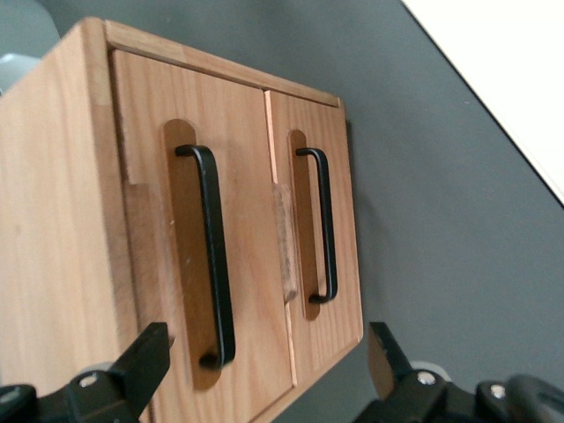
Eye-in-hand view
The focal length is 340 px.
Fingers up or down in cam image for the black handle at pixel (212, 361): down
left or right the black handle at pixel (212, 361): left
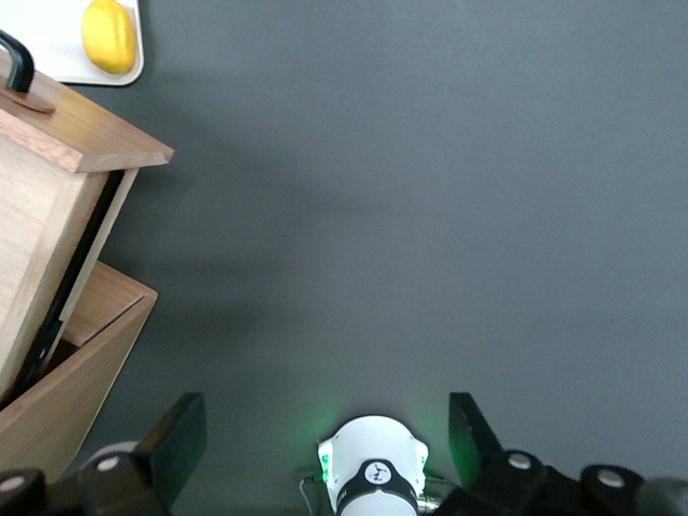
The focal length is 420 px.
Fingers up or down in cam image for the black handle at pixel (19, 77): up
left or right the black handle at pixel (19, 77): left
